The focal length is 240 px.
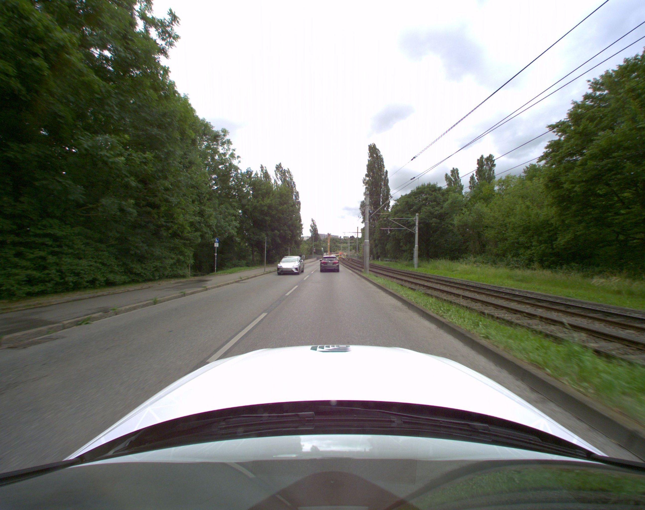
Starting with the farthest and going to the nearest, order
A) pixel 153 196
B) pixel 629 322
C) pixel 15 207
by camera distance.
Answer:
pixel 153 196, pixel 629 322, pixel 15 207

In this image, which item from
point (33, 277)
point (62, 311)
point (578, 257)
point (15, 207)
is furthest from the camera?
point (578, 257)

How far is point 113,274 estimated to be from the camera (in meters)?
9.78

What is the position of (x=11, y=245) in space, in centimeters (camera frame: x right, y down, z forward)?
(-933, -23, 714)

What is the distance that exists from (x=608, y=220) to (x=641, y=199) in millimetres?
2346

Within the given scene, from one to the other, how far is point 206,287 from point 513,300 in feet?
46.6

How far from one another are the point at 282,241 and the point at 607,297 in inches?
1186

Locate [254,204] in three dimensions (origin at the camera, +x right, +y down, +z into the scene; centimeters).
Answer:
(-828, -554, 2773)

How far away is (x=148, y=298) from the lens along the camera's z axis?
8.02m

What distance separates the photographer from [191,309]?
7108 mm

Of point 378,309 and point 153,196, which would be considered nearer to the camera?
point 378,309

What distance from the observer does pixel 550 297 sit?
12006 mm

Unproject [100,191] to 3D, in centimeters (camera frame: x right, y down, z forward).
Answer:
(-1060, -289, 1130)

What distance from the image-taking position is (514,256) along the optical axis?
2212cm

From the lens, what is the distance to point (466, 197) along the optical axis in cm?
3592

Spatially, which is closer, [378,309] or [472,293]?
[378,309]

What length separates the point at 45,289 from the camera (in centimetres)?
739

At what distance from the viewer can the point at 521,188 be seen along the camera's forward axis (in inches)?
945

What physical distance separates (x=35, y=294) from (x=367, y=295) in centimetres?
1065

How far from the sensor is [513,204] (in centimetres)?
2561

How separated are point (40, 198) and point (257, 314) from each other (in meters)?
8.62

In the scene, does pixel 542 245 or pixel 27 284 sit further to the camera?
pixel 542 245

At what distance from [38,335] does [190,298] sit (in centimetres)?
408
